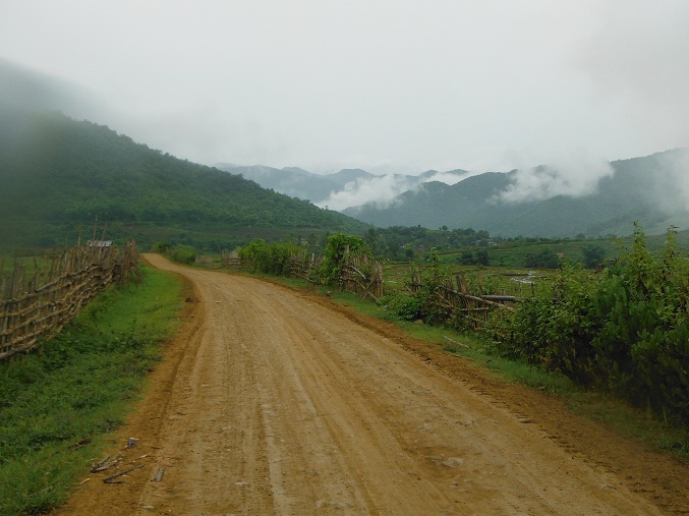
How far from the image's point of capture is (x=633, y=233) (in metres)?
7.21

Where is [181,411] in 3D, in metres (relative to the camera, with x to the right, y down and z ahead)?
(-2.05, 1.93, 6.78)

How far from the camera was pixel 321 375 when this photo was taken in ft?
27.9

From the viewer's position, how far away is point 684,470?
5.00 metres

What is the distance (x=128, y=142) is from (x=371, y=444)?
54537mm

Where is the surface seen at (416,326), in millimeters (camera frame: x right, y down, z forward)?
(1819, 1714, 13472)

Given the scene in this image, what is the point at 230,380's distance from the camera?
827 centimetres

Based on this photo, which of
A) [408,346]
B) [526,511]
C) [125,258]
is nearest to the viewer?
[526,511]

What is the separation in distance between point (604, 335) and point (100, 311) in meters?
13.3

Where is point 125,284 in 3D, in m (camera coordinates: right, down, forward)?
(-9.96, 1.20, 24.49)

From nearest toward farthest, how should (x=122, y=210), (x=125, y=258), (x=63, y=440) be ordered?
(x=63, y=440) < (x=125, y=258) < (x=122, y=210)

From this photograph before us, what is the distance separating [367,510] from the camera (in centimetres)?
421

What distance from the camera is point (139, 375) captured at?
864cm

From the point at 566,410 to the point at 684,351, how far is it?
1640 millimetres

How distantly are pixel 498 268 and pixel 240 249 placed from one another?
21311 millimetres

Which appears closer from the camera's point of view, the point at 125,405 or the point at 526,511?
the point at 526,511

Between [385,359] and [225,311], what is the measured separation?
7.64 metres

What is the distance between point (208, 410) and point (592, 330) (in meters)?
5.30

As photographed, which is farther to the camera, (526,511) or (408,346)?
(408,346)

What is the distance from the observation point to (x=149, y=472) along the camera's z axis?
4.95 m

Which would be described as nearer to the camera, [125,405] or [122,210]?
[125,405]

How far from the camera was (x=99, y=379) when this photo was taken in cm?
838

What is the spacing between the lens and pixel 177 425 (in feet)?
20.5
